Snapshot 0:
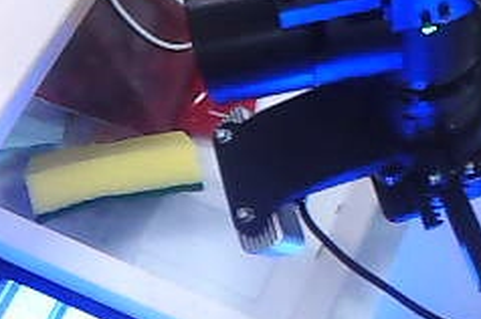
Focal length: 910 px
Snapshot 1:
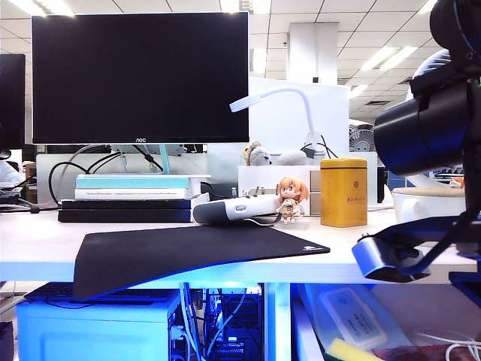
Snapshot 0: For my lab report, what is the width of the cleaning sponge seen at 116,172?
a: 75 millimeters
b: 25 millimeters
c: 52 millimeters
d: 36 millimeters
d
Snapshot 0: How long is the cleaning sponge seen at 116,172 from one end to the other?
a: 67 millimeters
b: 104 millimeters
b
